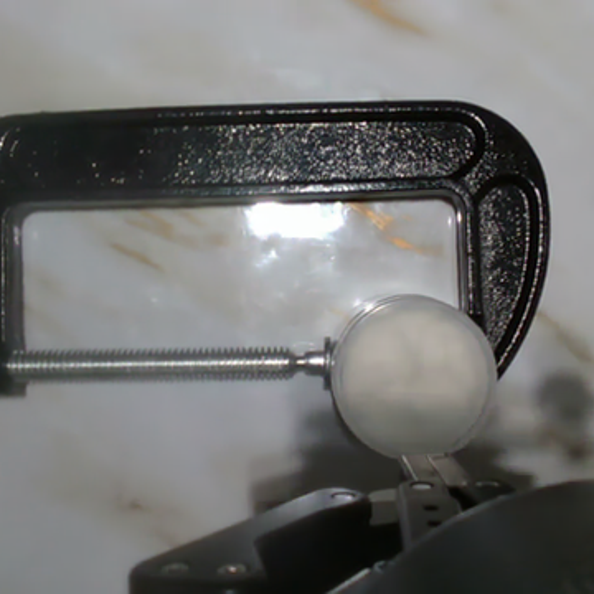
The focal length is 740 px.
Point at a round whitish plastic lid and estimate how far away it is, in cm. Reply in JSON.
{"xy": [414, 368], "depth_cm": 30.5}
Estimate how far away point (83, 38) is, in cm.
37.5
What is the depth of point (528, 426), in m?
0.375
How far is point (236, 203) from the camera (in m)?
0.374
